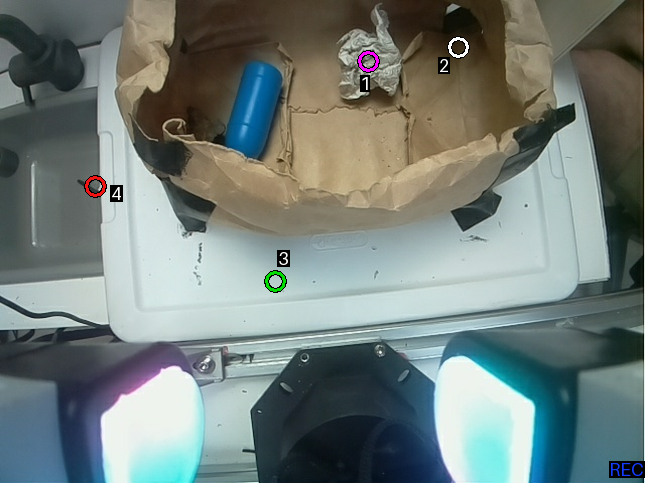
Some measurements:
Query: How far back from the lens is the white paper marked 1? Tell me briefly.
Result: Along the camera's viewing axis, the white paper marked 1 is 0.265 m out.
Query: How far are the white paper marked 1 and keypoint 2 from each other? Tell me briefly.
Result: The white paper marked 1 and keypoint 2 sit about 0.085 m from each other.
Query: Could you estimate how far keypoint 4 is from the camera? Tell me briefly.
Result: In camera coordinates, keypoint 4 has a depth of 0.291 m.
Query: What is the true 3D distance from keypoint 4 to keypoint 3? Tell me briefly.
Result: As the crow flies, keypoint 4 to keypoint 3 is 0.184 m.
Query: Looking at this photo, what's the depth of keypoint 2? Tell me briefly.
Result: In this image, the depth of keypoint 2 is roughly 0.276 m.
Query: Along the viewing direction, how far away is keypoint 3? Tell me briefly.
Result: The camera is separated from keypoint 3 by 0.279 m.
